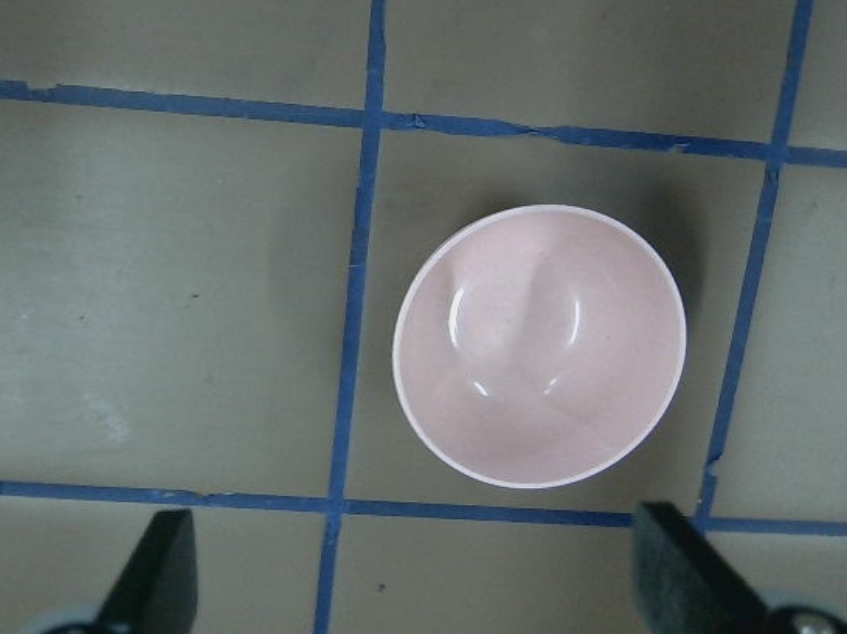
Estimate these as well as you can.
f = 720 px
1. Moving forward 100mm along where it's aimed, does the hand stay short of the bowl at 540,338?
a. No
b. Yes
b
2. Where does the bowl at 540,338 sit, left or right, with respect to the gripper?
a. right
b. left
a
